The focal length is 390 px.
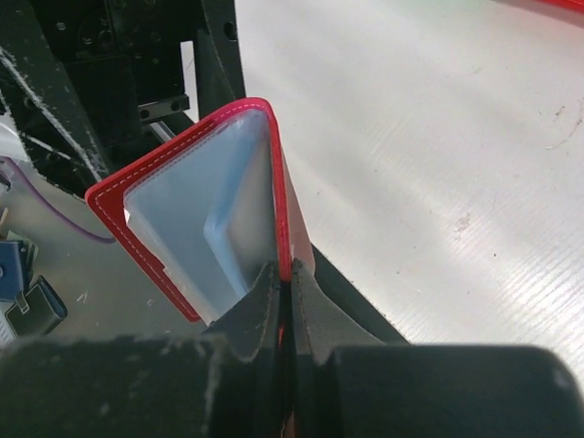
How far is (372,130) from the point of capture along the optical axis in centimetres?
39.5

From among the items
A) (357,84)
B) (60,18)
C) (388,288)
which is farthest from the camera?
(357,84)

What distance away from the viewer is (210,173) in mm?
153

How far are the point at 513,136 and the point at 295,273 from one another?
29.8 centimetres

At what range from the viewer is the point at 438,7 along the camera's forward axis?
37.3 cm

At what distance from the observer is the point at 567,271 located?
31.1 cm

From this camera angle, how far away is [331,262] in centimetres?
40.6

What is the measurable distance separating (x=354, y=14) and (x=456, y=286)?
11.63 inches

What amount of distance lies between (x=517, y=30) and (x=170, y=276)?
0.359 metres

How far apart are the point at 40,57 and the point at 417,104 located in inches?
12.45

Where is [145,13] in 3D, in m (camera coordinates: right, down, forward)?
(-0.073, -0.103, 0.195)

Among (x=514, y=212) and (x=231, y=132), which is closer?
(x=231, y=132)

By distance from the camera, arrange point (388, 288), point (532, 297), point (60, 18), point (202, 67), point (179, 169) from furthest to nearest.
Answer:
point (388, 288)
point (532, 297)
point (202, 67)
point (60, 18)
point (179, 169)

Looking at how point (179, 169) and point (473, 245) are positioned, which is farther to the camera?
point (473, 245)

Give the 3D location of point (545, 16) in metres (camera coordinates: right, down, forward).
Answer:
(0.216, -0.172, 0.331)

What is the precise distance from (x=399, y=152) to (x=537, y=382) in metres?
0.368

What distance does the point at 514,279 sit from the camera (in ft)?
1.077

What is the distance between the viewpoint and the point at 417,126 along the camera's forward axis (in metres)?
0.375

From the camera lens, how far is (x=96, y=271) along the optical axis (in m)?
0.570

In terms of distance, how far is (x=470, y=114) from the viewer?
1.160 ft

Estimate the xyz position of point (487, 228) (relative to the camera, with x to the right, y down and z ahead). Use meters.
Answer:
(0.171, 0.008, 0.341)

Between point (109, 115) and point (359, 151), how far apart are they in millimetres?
253

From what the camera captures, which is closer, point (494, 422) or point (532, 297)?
point (494, 422)
